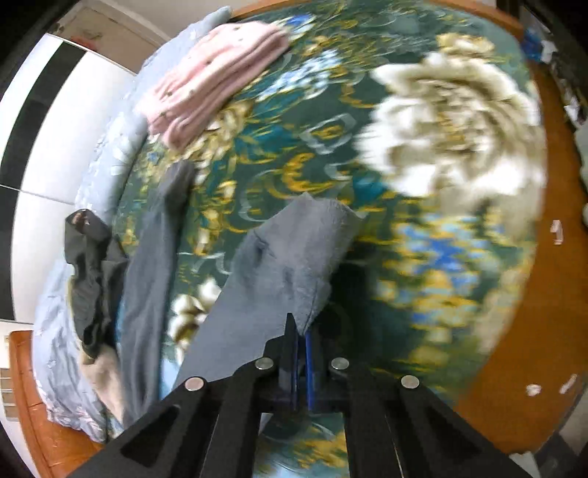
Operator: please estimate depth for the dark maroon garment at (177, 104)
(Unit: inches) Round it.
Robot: I don't see any dark maroon garment in this image.
Operator: I'd like the distance from the camera to pixel (417, 275). (Unit: inches) Round it.
Robot: Roughly 7 inches from the viewpoint.
Operator: How far do you reckon the folded pink garment at (216, 73) is from pixel (441, 285)? (Unit: inches) Round it.
Robot: Roughly 17 inches in a straight line.
Operator: Based on this photo, what's the distance between pixel (133, 266) and pixel (224, 248)? (Unit: inches) Round it.
Robot: Close to 9 inches.
